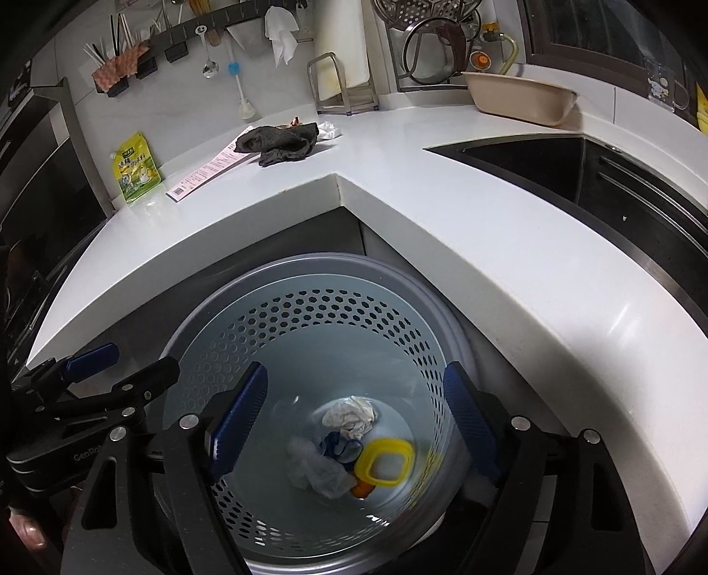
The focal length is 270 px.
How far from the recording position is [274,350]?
311 millimetres

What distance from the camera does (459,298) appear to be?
0.453 feet

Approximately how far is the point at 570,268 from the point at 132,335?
38.1 centimetres

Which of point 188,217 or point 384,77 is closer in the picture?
point 188,217

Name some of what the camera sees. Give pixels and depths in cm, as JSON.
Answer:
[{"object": "small white wrapper", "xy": [328, 129], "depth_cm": 33.0}, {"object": "sink", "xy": [531, 168], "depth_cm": 28.1}, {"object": "grey perforated trash bin", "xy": [309, 319], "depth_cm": 30.0}, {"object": "crumpled tissue", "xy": [351, 418], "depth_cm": 35.0}, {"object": "yellow lid", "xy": [385, 462], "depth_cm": 32.2}, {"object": "beige basin", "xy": [517, 97], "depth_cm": 30.2}]

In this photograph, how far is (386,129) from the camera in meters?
0.33

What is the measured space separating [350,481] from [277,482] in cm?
9.5

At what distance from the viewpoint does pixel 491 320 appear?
11.7cm

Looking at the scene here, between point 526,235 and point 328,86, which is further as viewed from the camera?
point 328,86

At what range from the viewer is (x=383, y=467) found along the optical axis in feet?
1.04

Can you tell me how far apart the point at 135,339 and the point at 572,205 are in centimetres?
42.9

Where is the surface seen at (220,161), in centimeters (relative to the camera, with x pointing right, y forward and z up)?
(-21.4, 35.1, 22.2)

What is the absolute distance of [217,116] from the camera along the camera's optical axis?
1.771ft

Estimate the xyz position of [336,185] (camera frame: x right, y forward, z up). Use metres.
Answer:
(-0.018, 0.235, 0.107)

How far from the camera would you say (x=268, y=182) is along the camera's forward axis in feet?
0.81

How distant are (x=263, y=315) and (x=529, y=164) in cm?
38.7

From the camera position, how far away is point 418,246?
0.510 feet

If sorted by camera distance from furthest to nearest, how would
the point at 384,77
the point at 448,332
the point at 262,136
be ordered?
1. the point at 384,77
2. the point at 262,136
3. the point at 448,332
